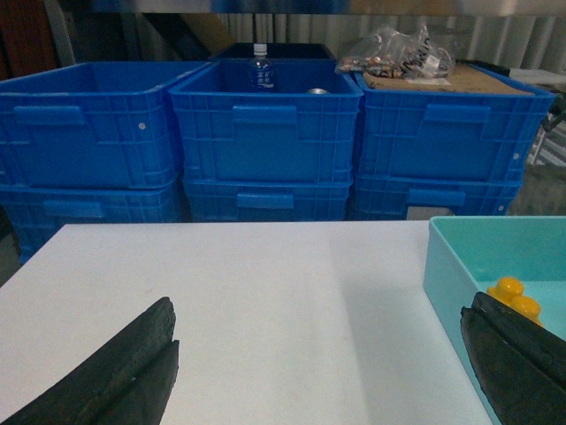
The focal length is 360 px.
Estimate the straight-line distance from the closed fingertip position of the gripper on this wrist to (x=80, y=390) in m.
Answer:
0.06

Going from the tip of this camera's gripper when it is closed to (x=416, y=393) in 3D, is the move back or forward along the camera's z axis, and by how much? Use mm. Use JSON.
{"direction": "forward", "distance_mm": 248}

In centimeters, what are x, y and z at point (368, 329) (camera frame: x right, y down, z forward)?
(9.0, 12.7, 41.9)

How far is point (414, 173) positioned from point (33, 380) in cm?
63.6

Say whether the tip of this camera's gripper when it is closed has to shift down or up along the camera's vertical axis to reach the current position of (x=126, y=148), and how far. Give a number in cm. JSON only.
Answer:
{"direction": "up", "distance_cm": 14.1}

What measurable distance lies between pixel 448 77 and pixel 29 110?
80.1 centimetres

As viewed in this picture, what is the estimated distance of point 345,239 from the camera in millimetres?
583

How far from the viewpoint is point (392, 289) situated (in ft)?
1.58

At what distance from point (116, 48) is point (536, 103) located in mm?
1134

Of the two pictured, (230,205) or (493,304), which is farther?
(230,205)

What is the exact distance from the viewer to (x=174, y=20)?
1.27m

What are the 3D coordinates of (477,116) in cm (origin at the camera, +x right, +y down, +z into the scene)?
(31.0, -17.6, 59.5)

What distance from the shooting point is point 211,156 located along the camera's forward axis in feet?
2.05

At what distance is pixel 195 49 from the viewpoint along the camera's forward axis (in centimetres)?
132.0

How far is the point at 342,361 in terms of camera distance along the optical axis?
380 mm

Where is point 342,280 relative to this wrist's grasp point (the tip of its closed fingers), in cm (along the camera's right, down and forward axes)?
(6.2, 5.9, 39.6)

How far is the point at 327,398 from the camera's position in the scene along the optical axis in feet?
1.12

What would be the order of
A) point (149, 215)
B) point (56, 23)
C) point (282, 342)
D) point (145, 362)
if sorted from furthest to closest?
point (56, 23) → point (149, 215) → point (282, 342) → point (145, 362)

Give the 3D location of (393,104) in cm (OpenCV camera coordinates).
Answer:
(17.4, -20.0, 61.0)

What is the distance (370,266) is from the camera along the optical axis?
522 mm

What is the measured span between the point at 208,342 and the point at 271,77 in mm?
675

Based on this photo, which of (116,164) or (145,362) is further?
(116,164)

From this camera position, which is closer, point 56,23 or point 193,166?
point 193,166

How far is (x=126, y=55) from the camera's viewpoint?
3.764 feet

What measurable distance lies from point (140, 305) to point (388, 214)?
1.590 feet

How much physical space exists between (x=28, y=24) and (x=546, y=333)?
113.8 cm

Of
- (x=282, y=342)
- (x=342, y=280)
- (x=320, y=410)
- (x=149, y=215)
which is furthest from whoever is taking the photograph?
(x=149, y=215)
